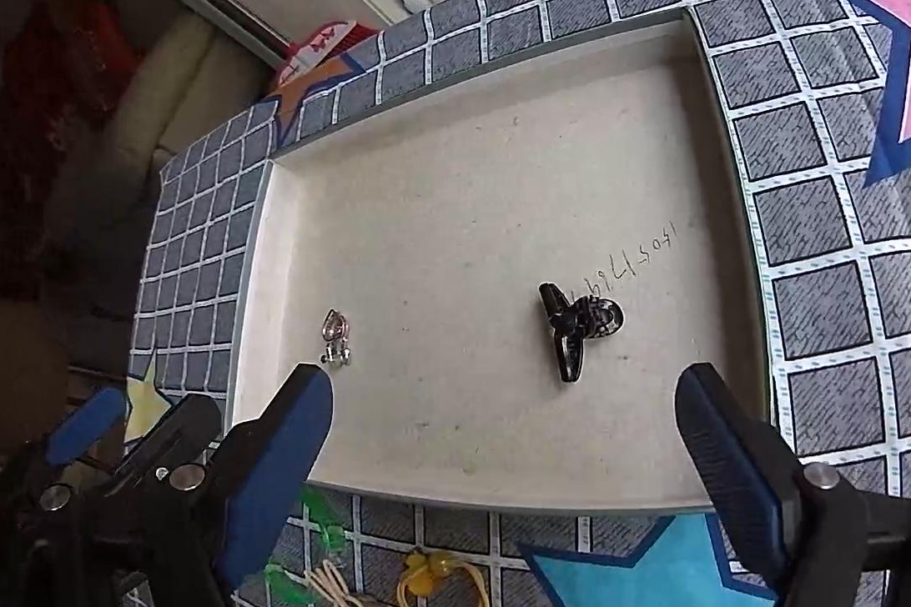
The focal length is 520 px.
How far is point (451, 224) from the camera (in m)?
0.27
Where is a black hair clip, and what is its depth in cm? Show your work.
Pixel: (582, 320)
Opposite edges: (553, 334), (623, 316)
Size in pixels = sqrt((623 - 553)^2 + (334 - 316)^2) = 72 px
Physical size ≈ 3.0 cm
Depth = focal length * physical size / size in pixels = 520 * 3.0 / 72 = 21.7 cm
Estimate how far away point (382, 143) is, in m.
0.32
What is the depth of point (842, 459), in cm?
15.0
